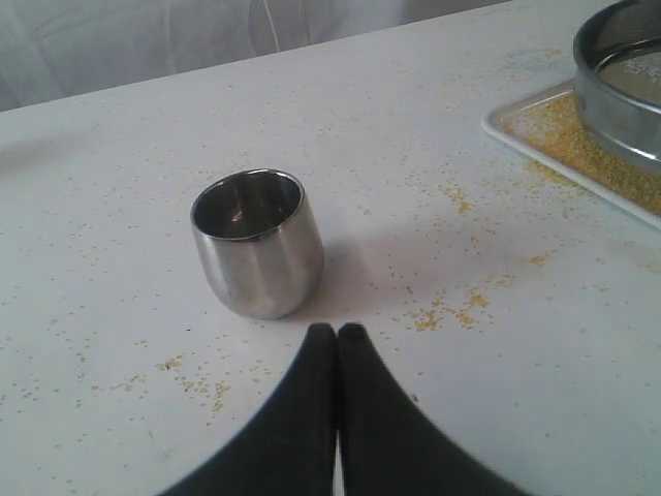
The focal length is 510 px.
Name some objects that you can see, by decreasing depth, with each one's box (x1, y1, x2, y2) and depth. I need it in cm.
- white tray: [482, 81, 661, 230], 46.4 cm
- round metal sieve: [573, 0, 661, 174], 32.4 cm
- stainless steel cup: [191, 169, 324, 319], 26.8 cm

